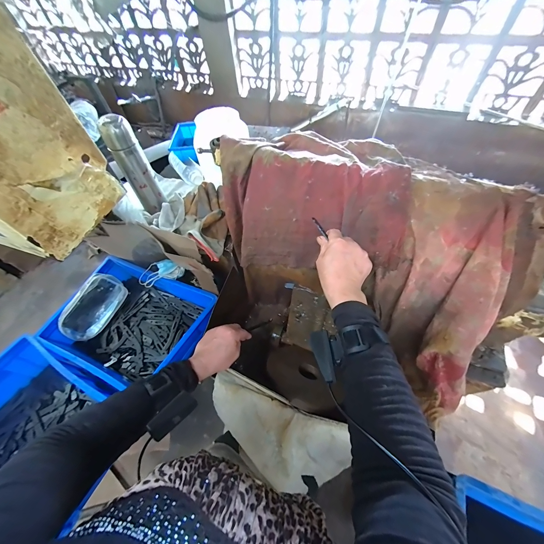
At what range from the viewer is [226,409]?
1.873ft

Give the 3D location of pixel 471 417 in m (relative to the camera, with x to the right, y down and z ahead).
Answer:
(0.939, 0.685, 1.149)

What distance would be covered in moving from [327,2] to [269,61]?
53.1cm

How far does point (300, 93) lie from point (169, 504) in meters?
2.560

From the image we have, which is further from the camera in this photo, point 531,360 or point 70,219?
point 531,360

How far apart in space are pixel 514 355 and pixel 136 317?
1820 millimetres

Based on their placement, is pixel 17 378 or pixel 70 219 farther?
pixel 17 378

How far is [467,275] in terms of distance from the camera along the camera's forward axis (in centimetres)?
40.8

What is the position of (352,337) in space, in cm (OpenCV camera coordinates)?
(10.3, 8.4, 31.2)

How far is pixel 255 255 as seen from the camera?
0.536 meters

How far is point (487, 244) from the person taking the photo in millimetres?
386

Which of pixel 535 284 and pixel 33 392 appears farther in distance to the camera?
pixel 33 392

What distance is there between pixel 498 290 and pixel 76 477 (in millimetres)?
637

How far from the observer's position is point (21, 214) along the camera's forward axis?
1.224 feet

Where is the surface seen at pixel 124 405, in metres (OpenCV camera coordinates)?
(-0.218, 0.196, 0.360)

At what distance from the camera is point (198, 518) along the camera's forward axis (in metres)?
0.220

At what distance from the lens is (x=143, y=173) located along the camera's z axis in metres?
0.590

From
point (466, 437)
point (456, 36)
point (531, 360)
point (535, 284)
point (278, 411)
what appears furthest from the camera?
point (456, 36)

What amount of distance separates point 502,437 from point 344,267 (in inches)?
55.56

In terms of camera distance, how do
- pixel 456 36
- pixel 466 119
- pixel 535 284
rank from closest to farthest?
1. pixel 535 284
2. pixel 456 36
3. pixel 466 119

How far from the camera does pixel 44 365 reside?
0.741 m

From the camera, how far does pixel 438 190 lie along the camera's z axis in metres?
0.400

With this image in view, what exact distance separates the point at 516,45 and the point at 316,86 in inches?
48.09
